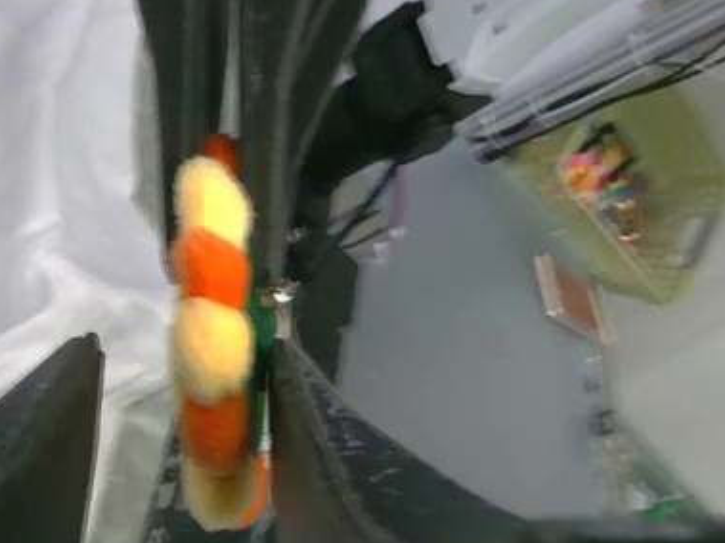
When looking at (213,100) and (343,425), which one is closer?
(343,425)

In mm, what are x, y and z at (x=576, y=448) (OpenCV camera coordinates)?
(203, 172, 851)

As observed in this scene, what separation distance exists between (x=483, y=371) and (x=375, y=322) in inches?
6.19

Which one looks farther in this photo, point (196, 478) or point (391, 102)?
point (391, 102)

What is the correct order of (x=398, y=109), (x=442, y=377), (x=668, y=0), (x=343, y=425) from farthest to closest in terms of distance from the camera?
(x=668, y=0)
(x=442, y=377)
(x=398, y=109)
(x=343, y=425)

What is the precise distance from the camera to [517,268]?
90.2cm

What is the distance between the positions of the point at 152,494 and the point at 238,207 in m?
0.303

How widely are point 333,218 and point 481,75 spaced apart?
0.530 ft

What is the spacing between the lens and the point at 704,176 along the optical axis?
1.164 metres

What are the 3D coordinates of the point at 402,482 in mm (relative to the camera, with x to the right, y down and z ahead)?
(4, 21, 85)

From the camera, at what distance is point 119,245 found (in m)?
0.413

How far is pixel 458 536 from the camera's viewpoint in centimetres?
6.8

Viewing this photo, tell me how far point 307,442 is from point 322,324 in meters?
0.471

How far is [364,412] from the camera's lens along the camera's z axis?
0.574 m

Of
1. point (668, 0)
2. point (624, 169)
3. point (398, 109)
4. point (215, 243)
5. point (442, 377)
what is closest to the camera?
point (215, 243)

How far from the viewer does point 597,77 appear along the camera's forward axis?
0.869m

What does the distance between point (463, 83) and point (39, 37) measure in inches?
10.20

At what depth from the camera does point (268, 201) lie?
0.481ft

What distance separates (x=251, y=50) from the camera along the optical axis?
0.137 m

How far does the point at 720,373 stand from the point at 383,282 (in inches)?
49.67

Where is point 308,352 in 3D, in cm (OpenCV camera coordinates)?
(-3.7, 5.3, 54.3)

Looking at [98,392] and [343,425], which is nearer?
[343,425]

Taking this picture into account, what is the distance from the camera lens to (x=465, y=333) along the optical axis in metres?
0.746
